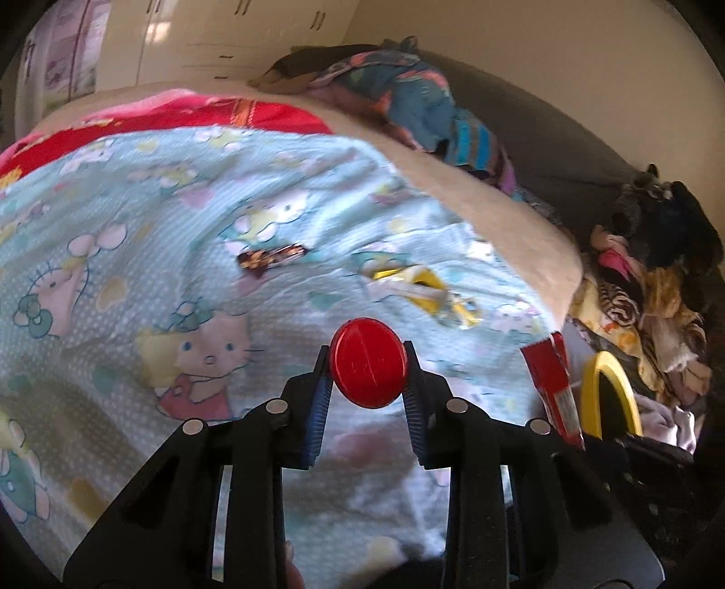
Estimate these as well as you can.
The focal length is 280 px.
| the point at x=315, y=143 distance to camera (cm) | 48.0 |
| the point at x=334, y=108 distance to camera (cm) | 116.0 |
| the point at x=150, y=249 distance to camera (cm) | 17.1 |
| the point at x=371, y=126 distance to camera (cm) | 105.6 |
| the point at x=156, y=115 distance to camera (cm) | 41.4 |
| the point at x=331, y=72 distance to camera (cm) | 109.0 |
| the point at x=315, y=143 ↔ the point at x=334, y=108 distance (cm) | 91.3 |
